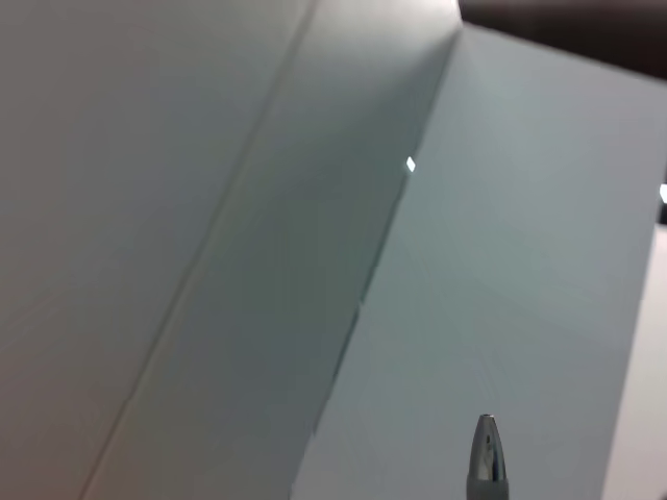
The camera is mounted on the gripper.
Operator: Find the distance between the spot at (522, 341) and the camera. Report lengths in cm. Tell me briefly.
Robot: The spot at (522, 341) sits 93.8 cm from the camera.
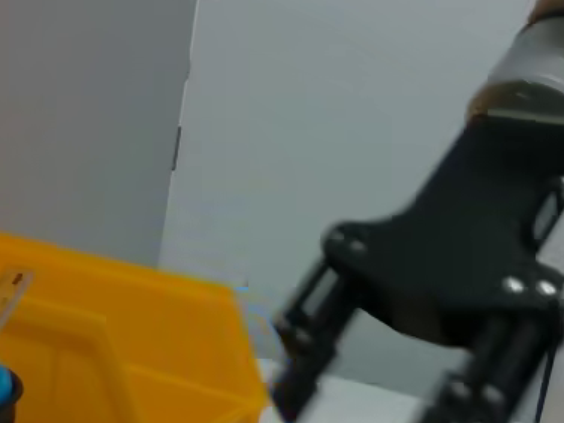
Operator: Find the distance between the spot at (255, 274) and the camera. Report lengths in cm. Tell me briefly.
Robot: The spot at (255, 274) sits 90.9 cm from the camera.
